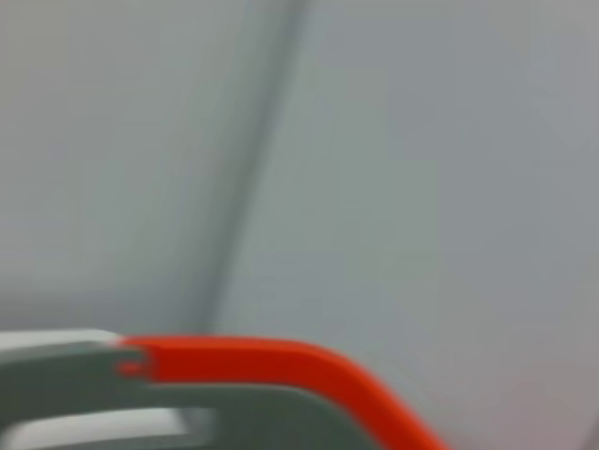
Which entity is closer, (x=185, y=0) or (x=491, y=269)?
(x=491, y=269)

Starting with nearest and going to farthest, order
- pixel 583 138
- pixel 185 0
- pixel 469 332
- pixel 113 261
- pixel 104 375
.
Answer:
pixel 104 375, pixel 583 138, pixel 469 332, pixel 185 0, pixel 113 261

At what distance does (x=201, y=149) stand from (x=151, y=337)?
0.352m

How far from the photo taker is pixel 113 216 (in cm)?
75.4

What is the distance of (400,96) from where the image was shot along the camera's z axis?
2.022ft

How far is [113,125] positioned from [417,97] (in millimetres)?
254

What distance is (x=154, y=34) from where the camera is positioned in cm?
68.1

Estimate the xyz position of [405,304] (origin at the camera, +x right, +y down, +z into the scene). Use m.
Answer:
(0.075, 0.056, 0.620)

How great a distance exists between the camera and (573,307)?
0.503 m

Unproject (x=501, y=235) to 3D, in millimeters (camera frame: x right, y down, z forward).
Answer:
(124, 6, 547)

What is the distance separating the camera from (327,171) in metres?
0.684

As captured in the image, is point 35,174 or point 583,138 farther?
point 35,174

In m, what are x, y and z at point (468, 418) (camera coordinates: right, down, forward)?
(0.109, 0.126, 0.576)

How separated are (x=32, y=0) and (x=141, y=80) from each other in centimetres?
10.8

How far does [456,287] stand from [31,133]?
34.5 centimetres

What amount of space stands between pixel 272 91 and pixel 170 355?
0.361 metres

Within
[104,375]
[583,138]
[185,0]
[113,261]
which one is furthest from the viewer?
[113,261]

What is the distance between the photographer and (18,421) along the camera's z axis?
39.8 cm

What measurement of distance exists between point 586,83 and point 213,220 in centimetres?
40.1

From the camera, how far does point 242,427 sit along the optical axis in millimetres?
474

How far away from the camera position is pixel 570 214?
504 mm

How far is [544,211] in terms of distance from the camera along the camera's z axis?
0.518 metres
